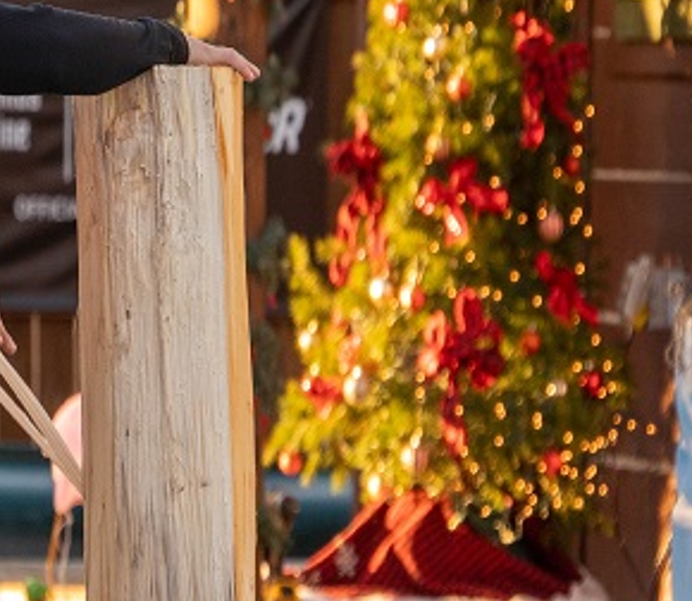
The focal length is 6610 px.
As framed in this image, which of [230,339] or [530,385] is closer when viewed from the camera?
[230,339]

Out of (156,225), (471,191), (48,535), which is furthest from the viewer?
(48,535)

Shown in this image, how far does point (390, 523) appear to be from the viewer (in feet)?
57.1

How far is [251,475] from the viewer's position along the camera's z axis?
9209 millimetres

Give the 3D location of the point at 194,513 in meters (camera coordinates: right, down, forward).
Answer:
(-0.21, 0.29, 8.98)

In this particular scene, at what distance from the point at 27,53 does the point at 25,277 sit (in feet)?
51.5

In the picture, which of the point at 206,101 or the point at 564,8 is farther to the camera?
the point at 564,8

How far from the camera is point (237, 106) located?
359 inches

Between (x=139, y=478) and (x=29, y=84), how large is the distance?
2.11 feet

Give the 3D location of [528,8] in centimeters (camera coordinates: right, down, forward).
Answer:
(48, -77, 1744)

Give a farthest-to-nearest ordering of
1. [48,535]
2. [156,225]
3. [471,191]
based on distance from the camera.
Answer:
[48,535], [471,191], [156,225]

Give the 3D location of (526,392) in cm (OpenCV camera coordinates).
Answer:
(46, 24, 1704)

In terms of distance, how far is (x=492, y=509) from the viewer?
17054mm

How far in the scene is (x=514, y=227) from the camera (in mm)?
17418

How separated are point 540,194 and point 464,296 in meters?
0.58

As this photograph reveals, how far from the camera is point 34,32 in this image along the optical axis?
339 inches

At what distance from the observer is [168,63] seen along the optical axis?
350 inches

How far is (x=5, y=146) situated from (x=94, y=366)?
49.7ft

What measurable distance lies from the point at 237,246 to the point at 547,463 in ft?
26.5

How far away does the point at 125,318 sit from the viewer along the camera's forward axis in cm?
894

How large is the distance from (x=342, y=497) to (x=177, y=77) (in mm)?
14313

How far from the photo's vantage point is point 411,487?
1725cm

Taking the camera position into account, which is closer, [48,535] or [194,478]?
[194,478]
